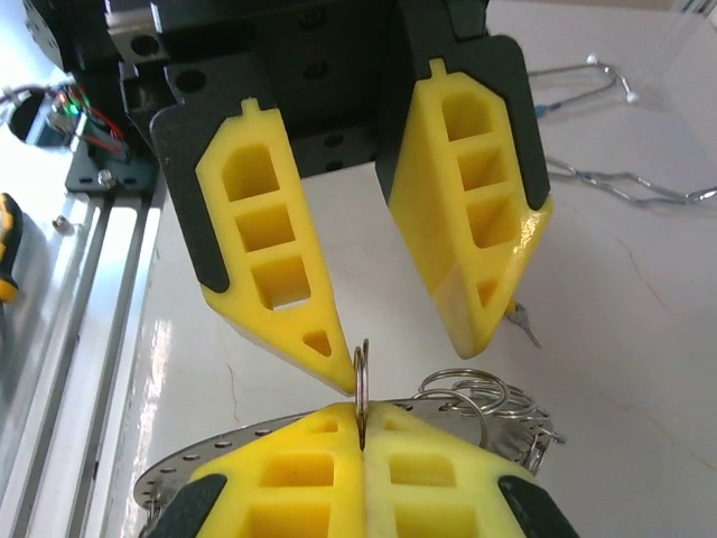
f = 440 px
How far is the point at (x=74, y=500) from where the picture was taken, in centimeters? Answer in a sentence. Its depth is about 25.7 cm.
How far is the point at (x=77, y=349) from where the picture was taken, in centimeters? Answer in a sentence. Its depth is about 30.1 cm.
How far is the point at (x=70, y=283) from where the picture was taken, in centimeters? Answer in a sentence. Its depth is about 32.4 cm.
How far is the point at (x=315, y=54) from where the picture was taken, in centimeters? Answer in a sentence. Its depth is about 10.6 cm.
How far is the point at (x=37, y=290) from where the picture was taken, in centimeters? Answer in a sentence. Its depth is about 31.8 cm.
